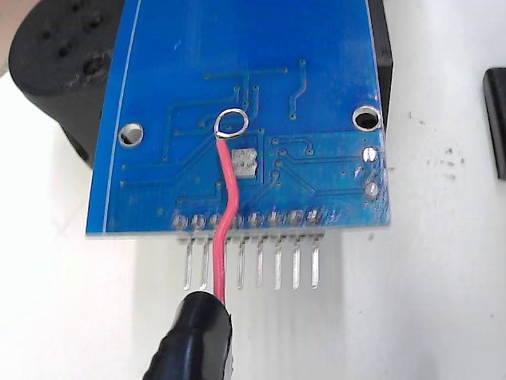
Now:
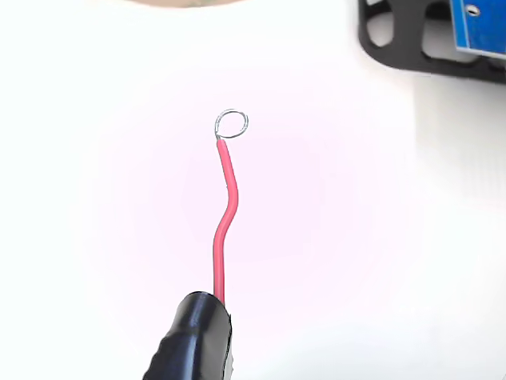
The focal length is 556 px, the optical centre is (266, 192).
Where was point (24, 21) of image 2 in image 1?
out of view
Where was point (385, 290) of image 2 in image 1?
out of view
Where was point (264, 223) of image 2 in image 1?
out of view
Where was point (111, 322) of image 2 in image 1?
out of view
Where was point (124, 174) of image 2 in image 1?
out of view
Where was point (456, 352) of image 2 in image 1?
out of view
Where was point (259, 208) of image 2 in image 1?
out of view
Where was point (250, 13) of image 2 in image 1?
out of view
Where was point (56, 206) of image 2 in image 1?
out of view
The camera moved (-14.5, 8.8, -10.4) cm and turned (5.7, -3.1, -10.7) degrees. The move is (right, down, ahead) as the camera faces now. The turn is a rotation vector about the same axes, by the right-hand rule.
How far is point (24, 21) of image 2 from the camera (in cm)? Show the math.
Match in image 1: out of view, so can't triangulate
Depth ≈ 44.6 cm
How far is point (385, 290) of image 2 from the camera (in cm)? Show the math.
Match in image 1: out of view, so can't triangulate
Depth ≈ 28.0 cm
